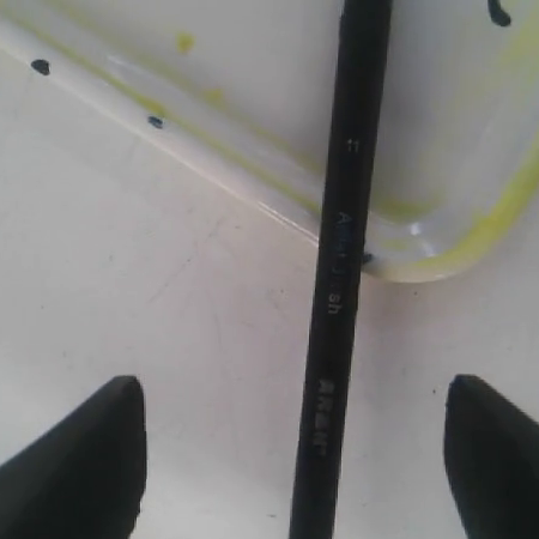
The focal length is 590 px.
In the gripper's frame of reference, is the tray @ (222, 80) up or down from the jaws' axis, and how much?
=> 61 mm up
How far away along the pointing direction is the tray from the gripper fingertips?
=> 77 mm
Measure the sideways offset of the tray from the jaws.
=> 21 mm left
